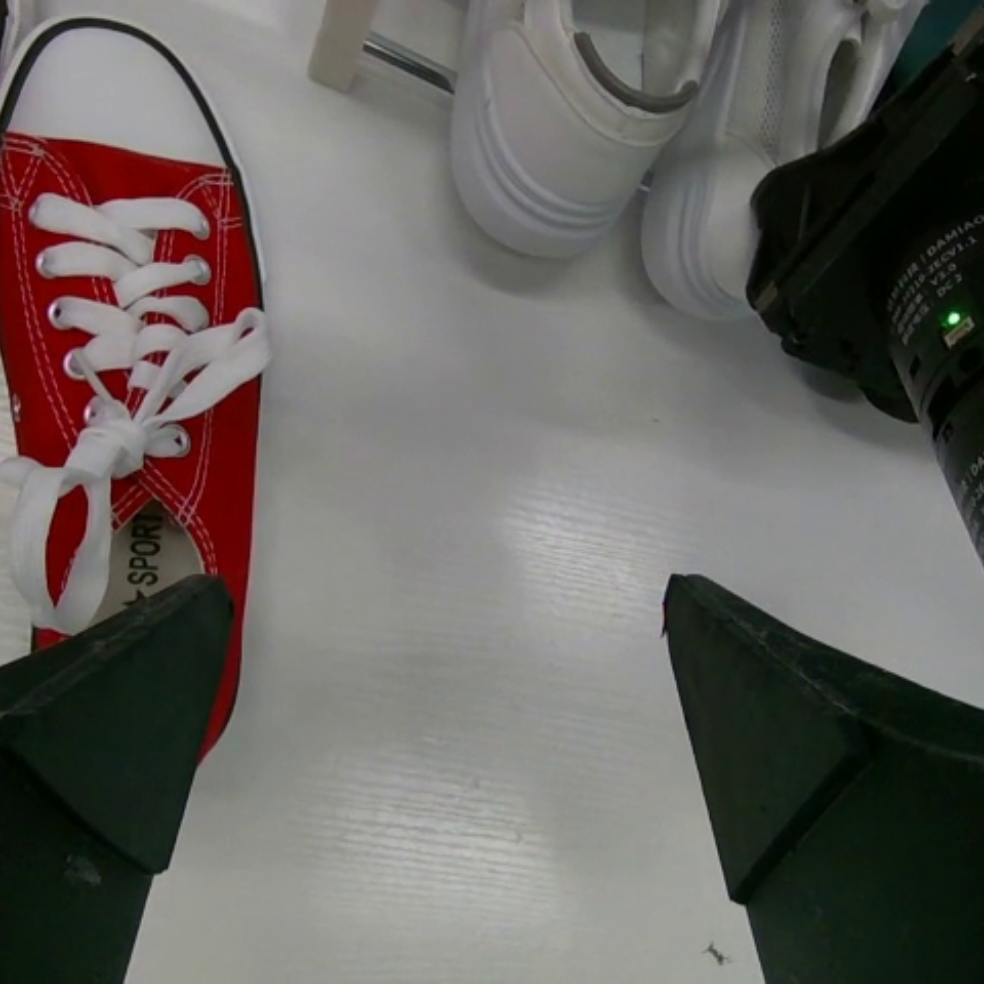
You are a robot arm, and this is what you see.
**Question:** Would moving the white sneaker @ x=575, y=87 a bit to the left, as the camera sees it, bring it sideways closer to the red sneaker @ x=109, y=185?
(a) no
(b) yes
**Answer:** b

**Question:** Poking the red sneaker @ x=109, y=185 so it moves toward the image's vertical centre line: right or left side?
(a) right
(b) left
**Answer:** b

